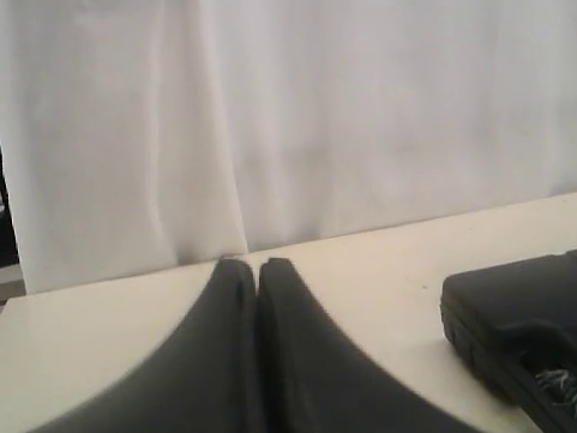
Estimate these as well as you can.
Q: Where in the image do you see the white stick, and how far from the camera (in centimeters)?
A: I can't see the white stick here.
Q: How far from the curtain at 300,90 is point 438,182? Round it.
A: about 22 cm
